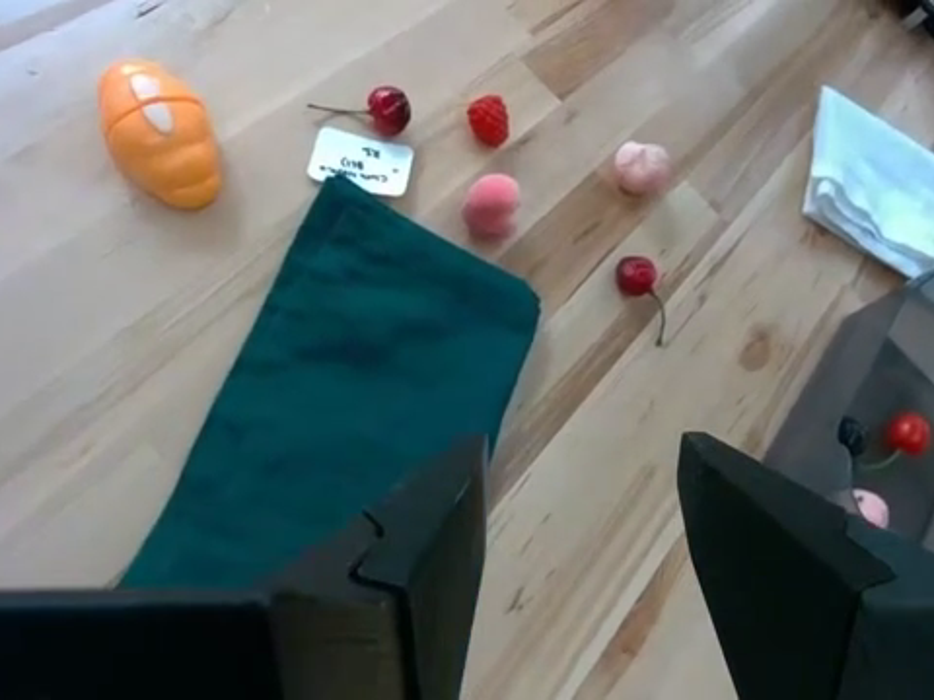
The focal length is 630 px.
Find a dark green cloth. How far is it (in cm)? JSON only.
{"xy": [374, 370], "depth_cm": 29.7}
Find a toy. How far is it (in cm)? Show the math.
Pixel: (154, 117)
Edge pixels: (134, 60), (183, 209)
Size in pixels = sqrt((183 - 134)**2 + (209 - 60)**2) = 157 px
Actual size ~ 6.7 cm
Distance = focal length * actual size / size in pixels = 630 * 6.7 / 157 = 26.9 cm
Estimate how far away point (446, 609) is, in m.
0.074
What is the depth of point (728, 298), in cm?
40.3
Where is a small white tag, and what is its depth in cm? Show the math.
Pixel: (370, 162)
Edge pixels: (313, 151), (410, 174)
Size in pixels = sqrt((410 - 313)**2 + (174 - 151)**2) = 100 px
Actual size ~ 5.0 cm
Distance = focal length * actual size / size in pixels = 630 * 5.0 / 100 = 31.5 cm
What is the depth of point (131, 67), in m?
0.276
